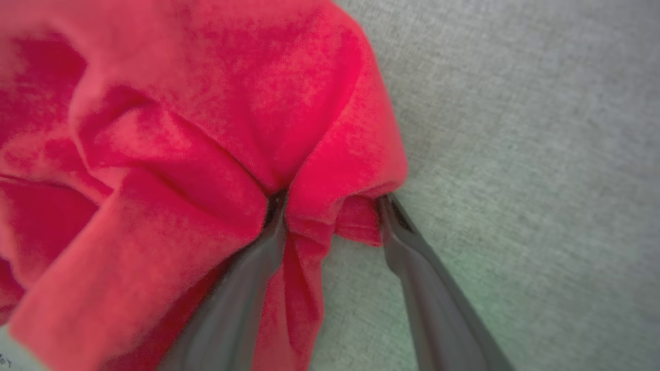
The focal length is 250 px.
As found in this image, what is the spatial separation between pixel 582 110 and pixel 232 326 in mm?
126

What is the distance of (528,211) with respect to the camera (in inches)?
3.39

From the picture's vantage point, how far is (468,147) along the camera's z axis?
8.7 centimetres

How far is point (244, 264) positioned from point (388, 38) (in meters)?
0.09

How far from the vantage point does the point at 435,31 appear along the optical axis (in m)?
0.09

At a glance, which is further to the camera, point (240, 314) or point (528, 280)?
point (528, 280)

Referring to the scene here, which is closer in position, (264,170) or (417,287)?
(417,287)

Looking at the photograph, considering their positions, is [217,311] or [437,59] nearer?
[217,311]

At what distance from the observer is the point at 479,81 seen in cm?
8.5

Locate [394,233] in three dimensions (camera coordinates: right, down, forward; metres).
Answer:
(0.021, 0.016, 0.081)

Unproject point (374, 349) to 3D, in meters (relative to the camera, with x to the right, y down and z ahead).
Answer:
(0.018, 0.067, 0.099)

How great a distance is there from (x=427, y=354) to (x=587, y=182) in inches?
3.17

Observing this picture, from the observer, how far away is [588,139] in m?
0.08

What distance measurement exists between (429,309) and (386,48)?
3.31 inches

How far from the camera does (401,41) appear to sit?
8.8 centimetres

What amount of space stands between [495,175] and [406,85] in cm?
4.5

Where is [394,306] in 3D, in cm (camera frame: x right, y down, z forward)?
(2.5, 4.8, 9.5)

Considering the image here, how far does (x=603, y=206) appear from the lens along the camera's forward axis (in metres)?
0.08

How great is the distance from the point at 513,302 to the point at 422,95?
8.2 centimetres

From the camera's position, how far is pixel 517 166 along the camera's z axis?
0.09 m

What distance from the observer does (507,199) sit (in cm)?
8.7
